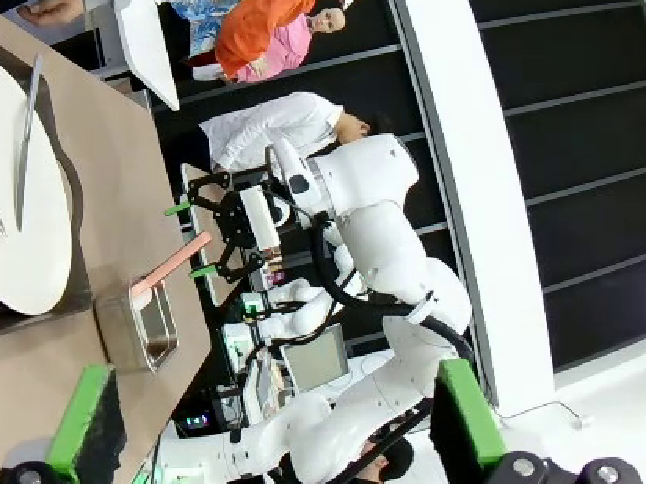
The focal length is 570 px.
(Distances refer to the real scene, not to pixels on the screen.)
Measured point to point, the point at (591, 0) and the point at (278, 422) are sixteen feet apart.
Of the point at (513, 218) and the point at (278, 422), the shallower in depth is the point at (278, 422).
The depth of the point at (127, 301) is two feet.
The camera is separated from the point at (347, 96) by fifteen feet.
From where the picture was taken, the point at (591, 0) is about fifteen feet away.
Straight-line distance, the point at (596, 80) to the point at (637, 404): nine feet.
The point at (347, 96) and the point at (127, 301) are fourteen feet apart.
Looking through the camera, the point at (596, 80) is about fifteen feet away.
